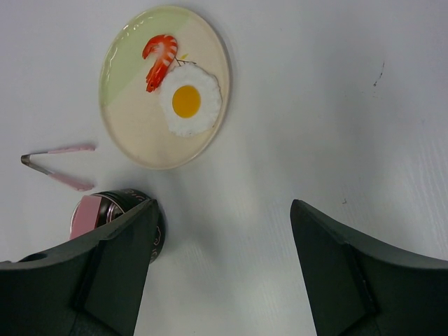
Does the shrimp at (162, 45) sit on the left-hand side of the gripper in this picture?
Yes

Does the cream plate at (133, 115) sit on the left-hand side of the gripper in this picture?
Yes

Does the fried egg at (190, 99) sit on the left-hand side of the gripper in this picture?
Yes

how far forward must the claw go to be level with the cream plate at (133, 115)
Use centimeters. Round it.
23 centimeters

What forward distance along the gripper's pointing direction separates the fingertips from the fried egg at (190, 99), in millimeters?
202 millimeters

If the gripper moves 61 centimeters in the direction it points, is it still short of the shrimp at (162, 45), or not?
No

